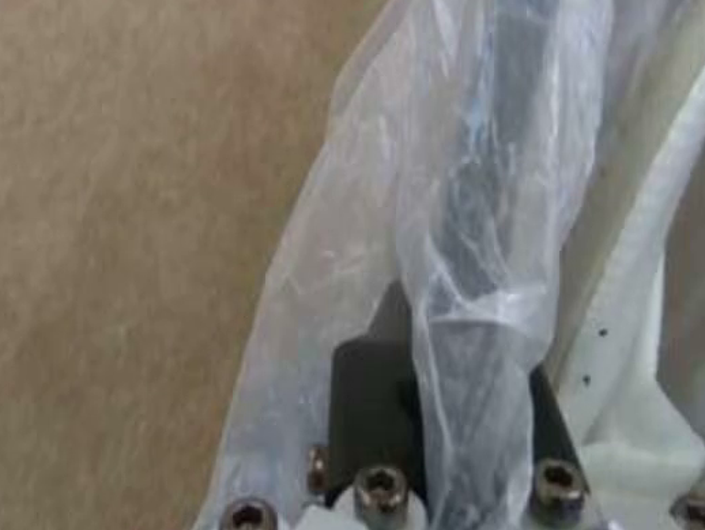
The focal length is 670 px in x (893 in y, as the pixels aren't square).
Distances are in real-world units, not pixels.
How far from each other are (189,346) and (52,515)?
0.362 ft

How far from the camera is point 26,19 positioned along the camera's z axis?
1.681 ft

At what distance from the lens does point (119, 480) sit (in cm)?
39.6

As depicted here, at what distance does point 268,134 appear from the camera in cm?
50.0

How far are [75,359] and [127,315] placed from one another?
0.038 m

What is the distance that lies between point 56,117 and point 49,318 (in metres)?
0.118

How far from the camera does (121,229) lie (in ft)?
1.501

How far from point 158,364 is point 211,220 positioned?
0.086 metres

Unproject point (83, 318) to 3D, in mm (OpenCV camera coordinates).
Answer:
(-173, 26, 432)

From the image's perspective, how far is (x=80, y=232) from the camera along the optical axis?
454mm

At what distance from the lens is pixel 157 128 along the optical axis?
1.606ft

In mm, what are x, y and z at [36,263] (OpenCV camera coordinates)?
(-208, 0, 442)

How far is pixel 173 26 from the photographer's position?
1.723 ft

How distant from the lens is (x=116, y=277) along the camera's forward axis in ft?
1.456

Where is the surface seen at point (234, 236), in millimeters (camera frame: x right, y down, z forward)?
(-81, -14, 465)

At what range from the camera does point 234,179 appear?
481 millimetres

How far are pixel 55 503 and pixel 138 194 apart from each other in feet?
0.544
